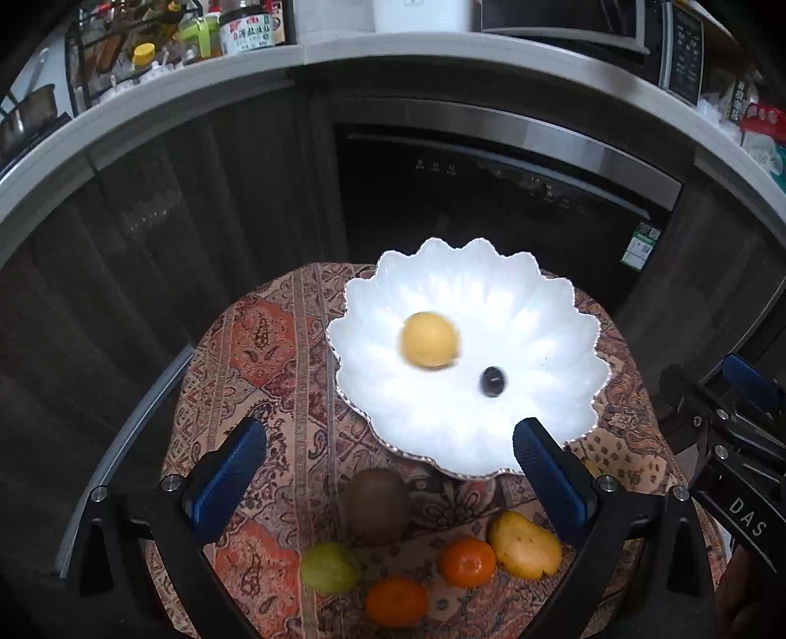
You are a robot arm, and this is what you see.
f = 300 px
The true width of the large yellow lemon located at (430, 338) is 6 cm.
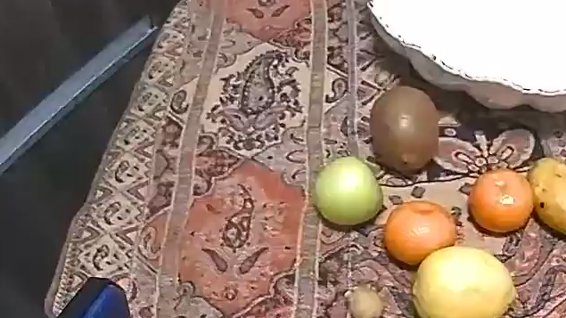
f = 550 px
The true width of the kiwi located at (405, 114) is 5 cm.
